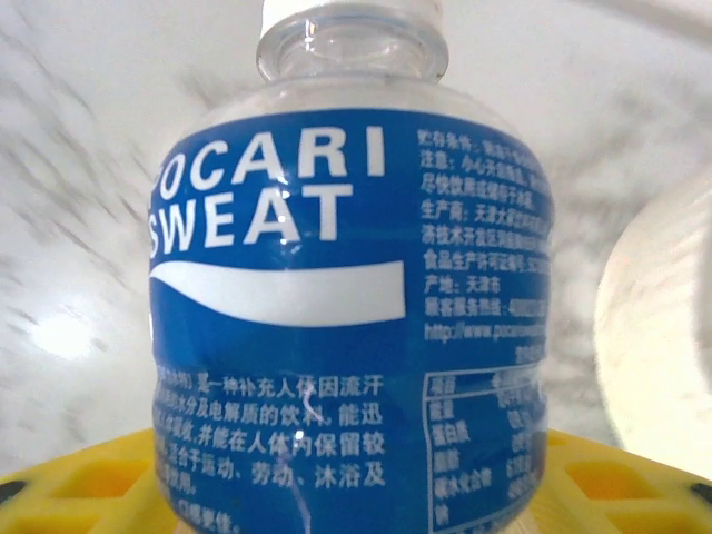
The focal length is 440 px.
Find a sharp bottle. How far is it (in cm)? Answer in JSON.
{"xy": [344, 334], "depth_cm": 5.3}
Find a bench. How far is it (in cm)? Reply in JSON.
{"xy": [67, 167], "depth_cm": 22.7}
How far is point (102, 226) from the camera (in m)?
0.220
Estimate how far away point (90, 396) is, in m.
0.198
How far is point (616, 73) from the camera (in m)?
0.268
